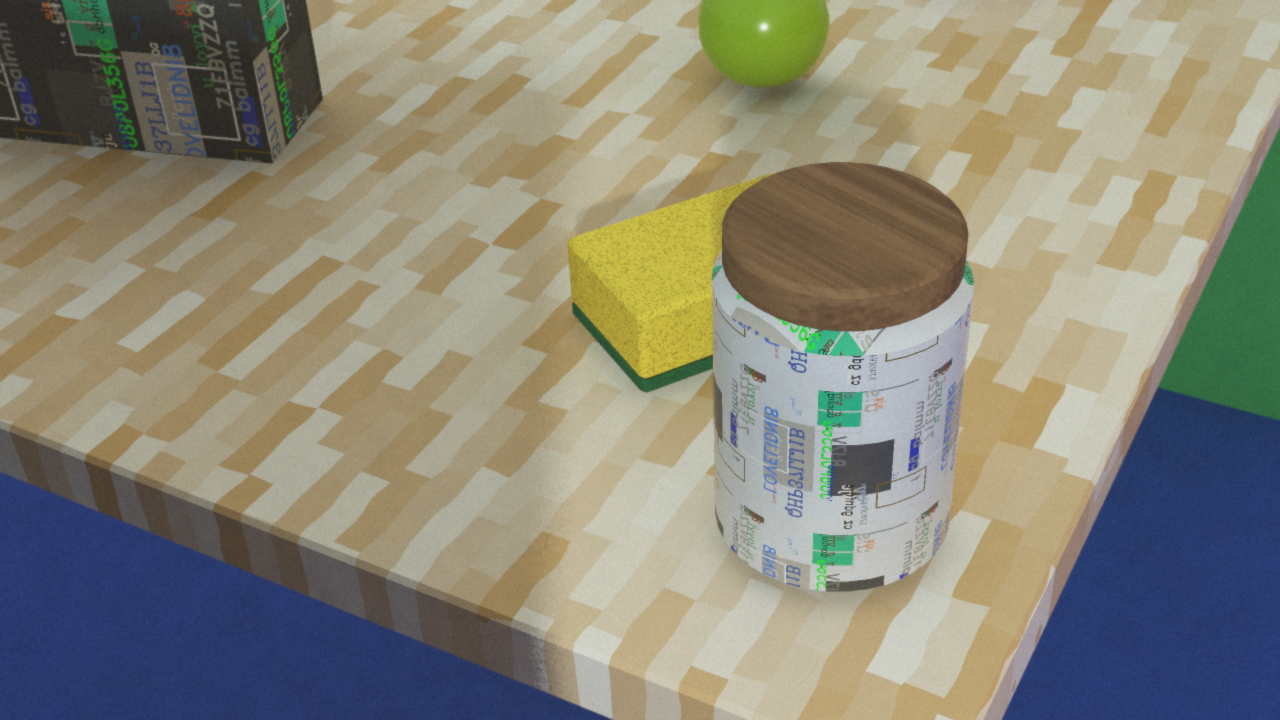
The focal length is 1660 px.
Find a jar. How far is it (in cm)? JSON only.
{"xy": [838, 373], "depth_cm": 48.3}
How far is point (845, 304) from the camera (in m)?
0.472
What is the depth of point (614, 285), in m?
0.626
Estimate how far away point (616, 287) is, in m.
0.625
